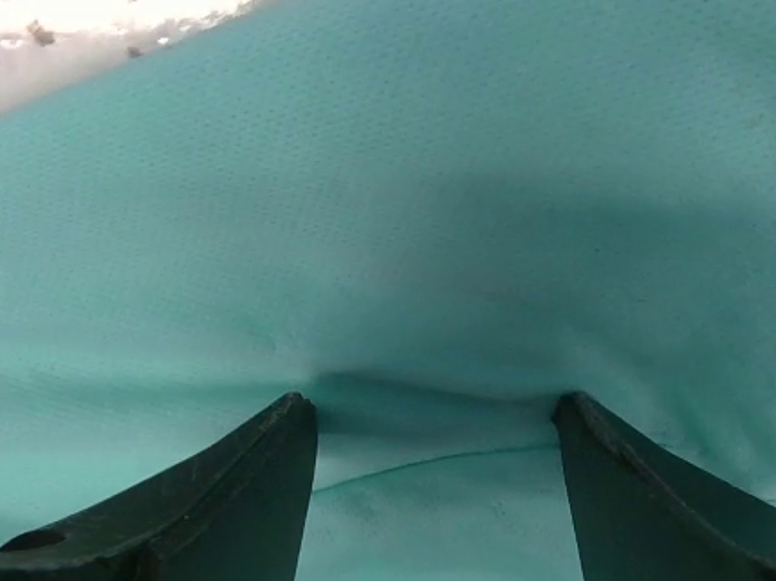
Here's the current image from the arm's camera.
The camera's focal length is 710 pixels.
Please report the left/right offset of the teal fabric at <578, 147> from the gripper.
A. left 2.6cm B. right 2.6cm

B. right 2.6cm

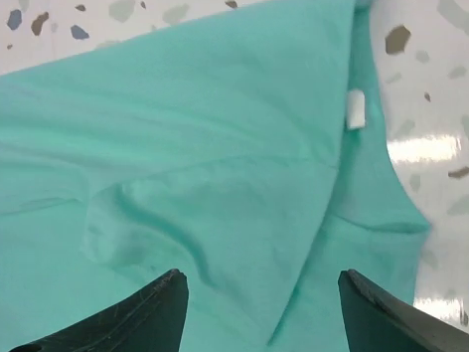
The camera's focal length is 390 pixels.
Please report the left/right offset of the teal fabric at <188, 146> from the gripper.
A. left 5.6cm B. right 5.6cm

A. left 5.6cm

